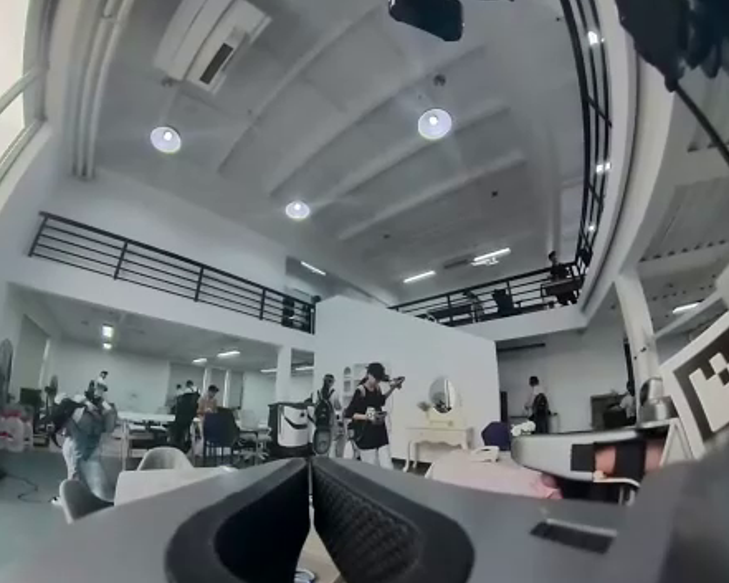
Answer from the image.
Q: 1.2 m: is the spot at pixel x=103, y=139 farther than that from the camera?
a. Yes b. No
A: a
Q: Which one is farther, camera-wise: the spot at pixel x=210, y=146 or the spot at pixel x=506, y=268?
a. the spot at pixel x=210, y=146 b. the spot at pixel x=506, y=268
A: b
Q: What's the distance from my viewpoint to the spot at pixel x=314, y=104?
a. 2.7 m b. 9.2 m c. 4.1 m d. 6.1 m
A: c
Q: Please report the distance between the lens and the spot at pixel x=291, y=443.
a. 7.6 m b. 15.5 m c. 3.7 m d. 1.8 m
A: c
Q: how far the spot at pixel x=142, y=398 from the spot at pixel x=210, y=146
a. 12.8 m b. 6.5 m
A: b
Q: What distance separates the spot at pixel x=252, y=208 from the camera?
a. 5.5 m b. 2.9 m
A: a
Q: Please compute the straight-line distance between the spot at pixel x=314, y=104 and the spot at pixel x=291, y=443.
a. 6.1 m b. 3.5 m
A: a
